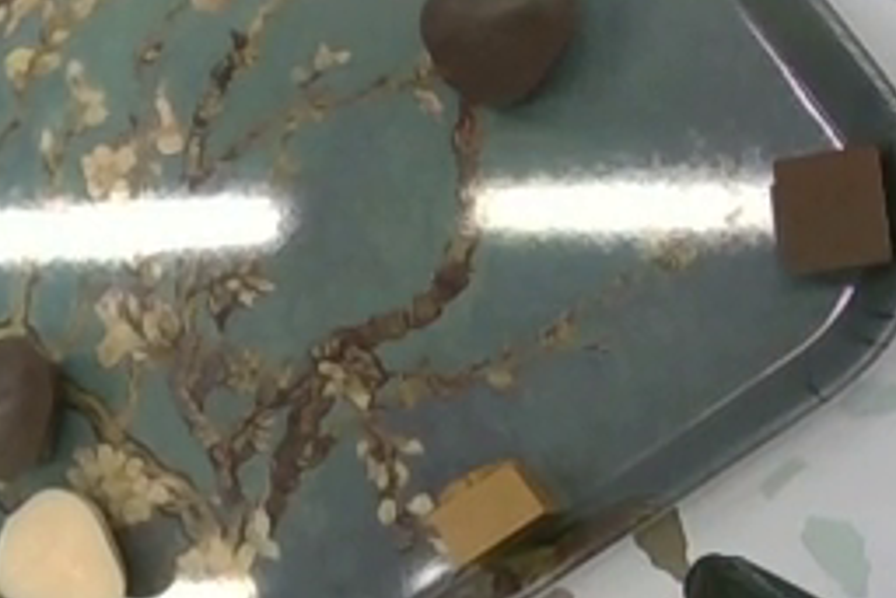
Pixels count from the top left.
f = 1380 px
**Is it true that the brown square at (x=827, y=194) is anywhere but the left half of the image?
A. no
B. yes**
B

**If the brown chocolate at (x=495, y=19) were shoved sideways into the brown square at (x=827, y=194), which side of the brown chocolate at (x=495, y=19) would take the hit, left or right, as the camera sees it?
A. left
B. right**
B

